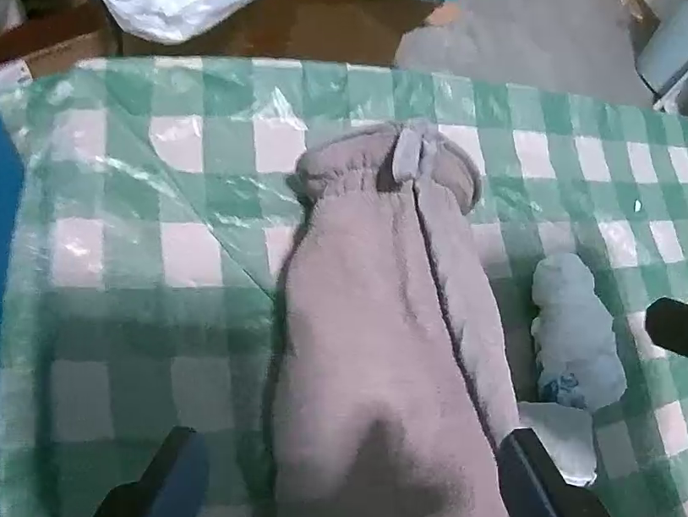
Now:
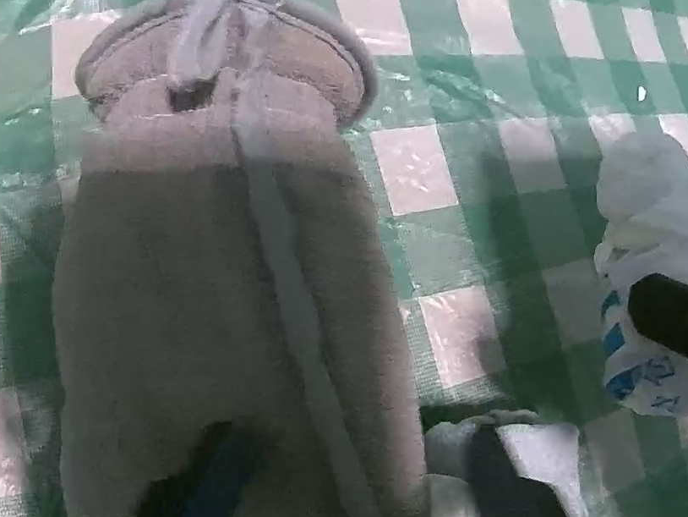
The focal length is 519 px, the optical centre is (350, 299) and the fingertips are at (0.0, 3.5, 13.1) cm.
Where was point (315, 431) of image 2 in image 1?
[465, 397]
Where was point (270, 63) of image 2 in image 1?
[434, 175]
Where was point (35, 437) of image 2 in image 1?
[240, 392]
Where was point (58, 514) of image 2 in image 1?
[264, 443]
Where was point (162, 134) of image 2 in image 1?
[370, 205]
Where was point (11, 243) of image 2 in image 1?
[229, 262]
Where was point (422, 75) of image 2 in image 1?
[491, 189]
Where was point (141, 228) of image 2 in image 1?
[362, 257]
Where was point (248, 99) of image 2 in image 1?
[422, 193]
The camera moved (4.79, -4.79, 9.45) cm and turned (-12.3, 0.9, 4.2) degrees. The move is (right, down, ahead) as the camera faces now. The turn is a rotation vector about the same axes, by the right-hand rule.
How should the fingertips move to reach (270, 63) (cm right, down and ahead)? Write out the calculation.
In image 1: (434, 175)
Lens distortion: too large to triangulate
Depth ≈ 11.9 cm
Right of the camera ≈ -2.0 cm
Down from the camera ≈ -5.9 cm
From the fingertips = (right, down, depth) - fingertips = (-2.0, -5.9, 11.9) - (0.0, 3.5, 13.1) = (-2.0, -9.4, -1.2) cm
Would the fingertips close on that exact spot? no
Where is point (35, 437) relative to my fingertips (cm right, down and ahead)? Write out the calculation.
In image 1: (240, 392)
Lens distortion: too large to triangulate
Depth ≈ 13.9 cm
Right of the camera ≈ -10.0 cm
Down from the camera ≈ 4.4 cm
From the fingertips = (right, down, depth) - fingertips = (-10.0, 4.4, 13.9) - (0.0, 3.5, 13.1) = (-10.0, 0.9, 0.8) cm
Would the fingertips close on that exact spot? no
